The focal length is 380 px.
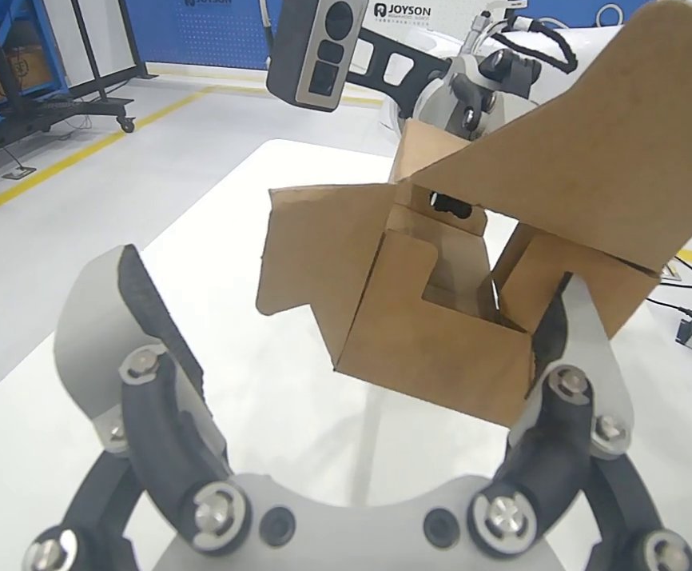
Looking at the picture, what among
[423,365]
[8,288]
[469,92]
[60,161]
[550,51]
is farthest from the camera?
[60,161]

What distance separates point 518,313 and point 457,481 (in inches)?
2.75

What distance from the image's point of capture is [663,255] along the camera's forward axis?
9.0 centimetres

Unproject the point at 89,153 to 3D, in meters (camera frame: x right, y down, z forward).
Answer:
(-1.411, -0.718, 2.064)

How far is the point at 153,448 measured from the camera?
66 millimetres

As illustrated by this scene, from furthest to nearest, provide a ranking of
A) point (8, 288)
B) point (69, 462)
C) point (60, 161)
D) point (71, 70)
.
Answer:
point (71, 70), point (60, 161), point (8, 288), point (69, 462)

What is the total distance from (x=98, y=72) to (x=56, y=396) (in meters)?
3.222

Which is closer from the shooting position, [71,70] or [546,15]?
[546,15]

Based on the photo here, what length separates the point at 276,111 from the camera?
8.809 feet

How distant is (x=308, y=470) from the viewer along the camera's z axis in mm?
282

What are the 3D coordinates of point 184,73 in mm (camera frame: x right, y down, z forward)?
(-1403, -1828, 3190)

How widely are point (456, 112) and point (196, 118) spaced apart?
2.759 m

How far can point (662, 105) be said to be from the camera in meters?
0.061

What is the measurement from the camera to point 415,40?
0.283 meters

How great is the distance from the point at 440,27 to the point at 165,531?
120.53 inches

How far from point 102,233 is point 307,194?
1.721 meters

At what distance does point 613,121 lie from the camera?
0.066m

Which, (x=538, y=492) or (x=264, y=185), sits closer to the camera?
(x=538, y=492)

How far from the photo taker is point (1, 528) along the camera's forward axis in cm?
24.1

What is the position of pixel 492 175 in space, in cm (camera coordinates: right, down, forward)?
(3.4, -2.5, 8.5)

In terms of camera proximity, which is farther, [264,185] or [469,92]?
[264,185]

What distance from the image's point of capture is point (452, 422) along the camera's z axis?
1.035ft

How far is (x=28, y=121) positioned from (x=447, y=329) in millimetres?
2678
